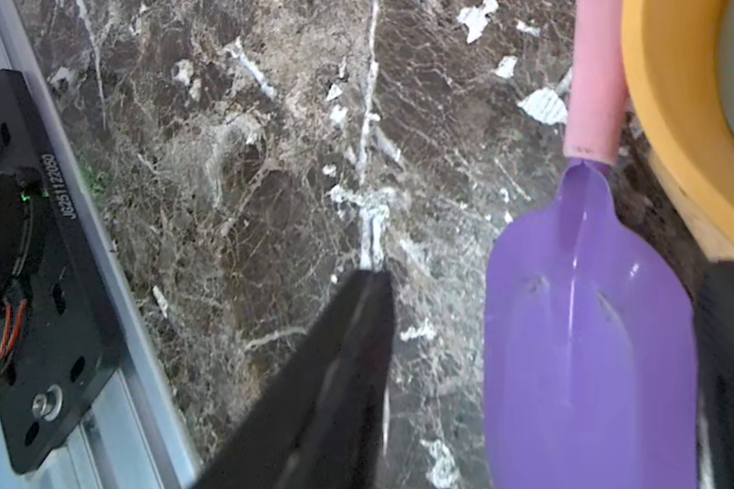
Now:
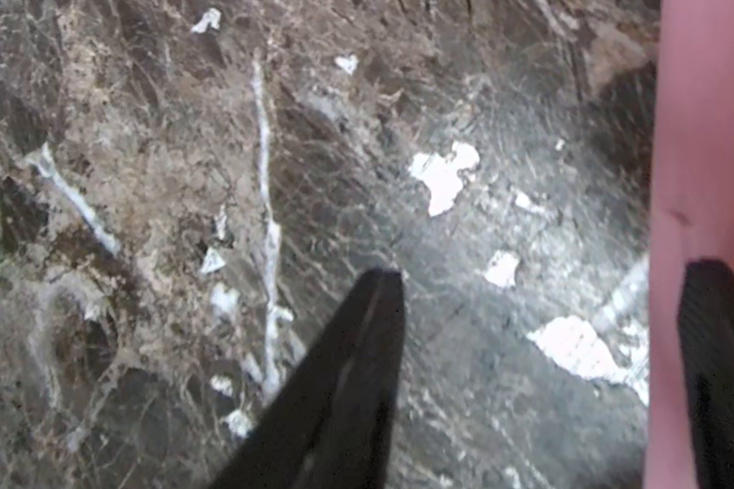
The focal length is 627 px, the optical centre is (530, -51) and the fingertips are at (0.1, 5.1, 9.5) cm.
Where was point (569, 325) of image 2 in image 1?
[542, 94]
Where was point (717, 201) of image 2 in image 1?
out of view
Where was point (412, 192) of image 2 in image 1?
[458, 31]
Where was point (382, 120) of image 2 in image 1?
out of view
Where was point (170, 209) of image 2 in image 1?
[312, 64]
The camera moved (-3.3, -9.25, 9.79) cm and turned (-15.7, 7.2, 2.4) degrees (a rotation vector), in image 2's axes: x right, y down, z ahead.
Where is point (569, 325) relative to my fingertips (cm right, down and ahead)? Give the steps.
In image 1: (542, 94)
Lens distortion: small
Corrected for the turn = (542, 94) rotated by (15.7, -7.2, -2.4) degrees = (466, -79)
Parallax in y = -79 - 325 = -404 px
Pixels from centre = -79 - (-51) = -28 px
Depth = (focal length * move down - pixels from centre * move ahead) / parallax = (627 * (-9.25) - (-28) * 9.79) / (-404) = (-5799.75 - (-274.12)) / (-404) = -5525.63 / (-404) = 13.7 cm
Right of the camera ≈ 0.8 cm
Down from the camera ≈ 7.7 cm
Offset = (right, down, depth) - fingertips = (0.8, 7.7, 13.7) - (0.1, 5.1, 9.5) = (0.7, 2.6, 4.2) cm
Between the fingers? no
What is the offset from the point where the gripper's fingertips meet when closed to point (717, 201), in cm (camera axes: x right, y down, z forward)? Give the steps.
In image 1: out of view, so can't triangulate
Estimated depth ≈ 10.4 cm
Right of the camera ≈ 3.1 cm
Down from the camera ≈ 3.9 cm
Offset = (right, down, depth) - fingertips = (3.1, 3.9, 10.4) - (0.1, 5.1, 9.5) = (3.0, -1.2, 0.9) cm
Between the fingers? maybe
